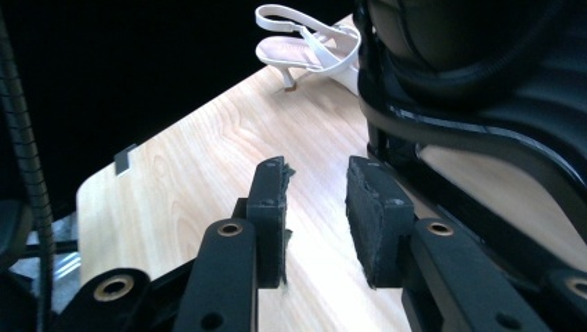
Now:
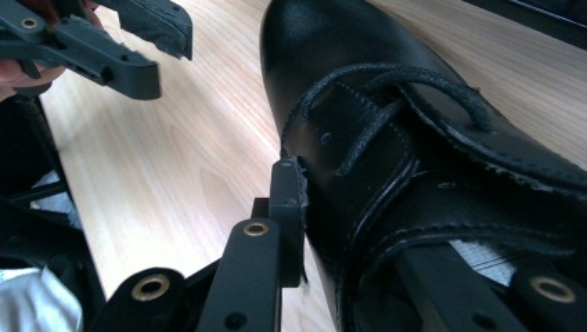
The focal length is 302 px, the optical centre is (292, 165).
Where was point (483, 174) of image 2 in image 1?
moved
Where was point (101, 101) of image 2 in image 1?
[137, 231]
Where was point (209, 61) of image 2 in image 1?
hidden
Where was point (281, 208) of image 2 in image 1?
on the gripper
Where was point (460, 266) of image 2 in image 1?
on the gripper
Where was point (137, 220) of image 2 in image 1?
out of view
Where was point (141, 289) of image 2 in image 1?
on the gripper
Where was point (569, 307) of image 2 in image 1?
on the gripper
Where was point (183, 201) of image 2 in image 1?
out of view
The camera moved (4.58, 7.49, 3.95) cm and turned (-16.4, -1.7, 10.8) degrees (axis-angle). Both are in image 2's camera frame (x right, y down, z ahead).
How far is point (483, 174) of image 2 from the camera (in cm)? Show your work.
In image 1: it moved, so can't triangulate
Depth by eye ≈ 6.5 cm
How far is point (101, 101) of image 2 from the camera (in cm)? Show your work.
In image 1: (137, 231)
Lens distortion: small
With the camera's turn undone = (137, 231) rotated by (16.4, 1.7, -10.8) degrees = (159, 169)
Shift in y = 169 - 101 = 68 px
Pixels from centre = 169 - 165 = 4 px
Depth = (focal length × move down - pixels from centre × move ahead) / shift = (302 × 7.49 - 4 × 3.95) / 68 = (2261.98 - 15.8) / 68 = 2246.18 / 68 = 33.0 cm
